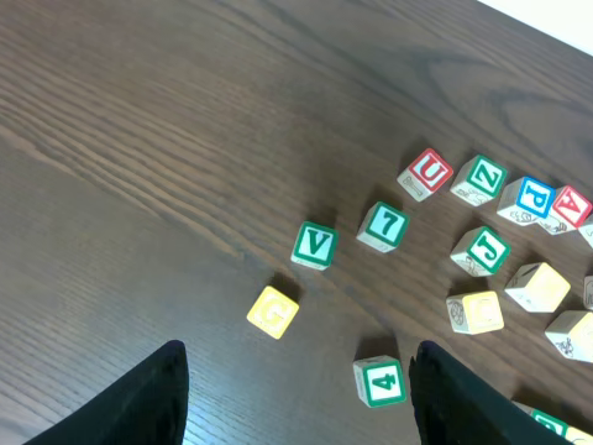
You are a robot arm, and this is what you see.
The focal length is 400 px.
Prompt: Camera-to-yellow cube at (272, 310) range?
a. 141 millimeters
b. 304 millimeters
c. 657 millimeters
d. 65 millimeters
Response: b. 304 millimeters

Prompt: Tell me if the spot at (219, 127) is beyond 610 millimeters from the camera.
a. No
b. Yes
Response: a. No

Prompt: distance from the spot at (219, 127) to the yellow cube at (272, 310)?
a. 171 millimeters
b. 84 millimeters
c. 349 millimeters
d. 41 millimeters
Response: a. 171 millimeters

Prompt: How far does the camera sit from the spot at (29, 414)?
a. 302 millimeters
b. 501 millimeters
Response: a. 302 millimeters

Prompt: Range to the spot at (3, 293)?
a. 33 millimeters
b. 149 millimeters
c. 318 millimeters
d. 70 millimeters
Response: c. 318 millimeters

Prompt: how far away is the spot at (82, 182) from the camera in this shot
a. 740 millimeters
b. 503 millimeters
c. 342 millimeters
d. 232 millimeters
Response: c. 342 millimeters

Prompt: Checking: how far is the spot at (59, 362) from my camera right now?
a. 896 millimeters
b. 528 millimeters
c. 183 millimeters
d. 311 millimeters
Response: d. 311 millimeters

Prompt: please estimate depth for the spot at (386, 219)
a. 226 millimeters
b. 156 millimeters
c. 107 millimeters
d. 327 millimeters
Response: d. 327 millimeters

